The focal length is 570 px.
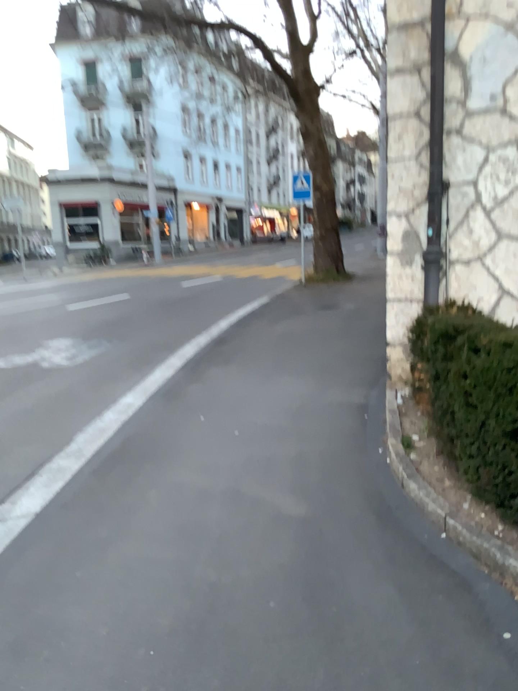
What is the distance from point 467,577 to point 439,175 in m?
3.10

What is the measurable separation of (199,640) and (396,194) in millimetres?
3602

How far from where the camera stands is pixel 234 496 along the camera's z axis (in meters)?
3.17

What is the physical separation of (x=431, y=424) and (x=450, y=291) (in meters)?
1.46

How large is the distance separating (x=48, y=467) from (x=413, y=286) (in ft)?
9.89

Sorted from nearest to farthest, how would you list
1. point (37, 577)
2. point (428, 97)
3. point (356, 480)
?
point (37, 577) → point (356, 480) → point (428, 97)

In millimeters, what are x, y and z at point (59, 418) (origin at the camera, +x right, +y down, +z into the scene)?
(-1725, 699, 4949)

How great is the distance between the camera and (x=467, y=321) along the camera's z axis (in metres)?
3.02

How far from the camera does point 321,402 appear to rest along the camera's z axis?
4.59m

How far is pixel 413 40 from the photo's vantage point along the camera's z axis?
429cm

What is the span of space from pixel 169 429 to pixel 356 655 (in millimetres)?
2563

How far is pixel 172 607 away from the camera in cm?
228

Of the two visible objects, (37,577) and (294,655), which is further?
(37,577)

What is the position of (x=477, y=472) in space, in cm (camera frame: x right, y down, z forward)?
(105, 64, 273)

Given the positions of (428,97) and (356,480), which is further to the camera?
(428,97)

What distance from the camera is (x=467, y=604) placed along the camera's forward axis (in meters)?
2.14

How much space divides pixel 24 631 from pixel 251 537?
104cm

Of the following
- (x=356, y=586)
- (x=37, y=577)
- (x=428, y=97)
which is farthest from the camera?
(x=428, y=97)

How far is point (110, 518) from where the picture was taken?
3.05 metres

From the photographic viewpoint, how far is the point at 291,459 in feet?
11.8

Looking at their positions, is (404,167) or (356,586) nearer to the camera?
(356,586)

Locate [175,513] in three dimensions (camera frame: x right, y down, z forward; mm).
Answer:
(-441, 935, 3045)

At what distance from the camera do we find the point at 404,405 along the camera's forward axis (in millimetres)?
3992
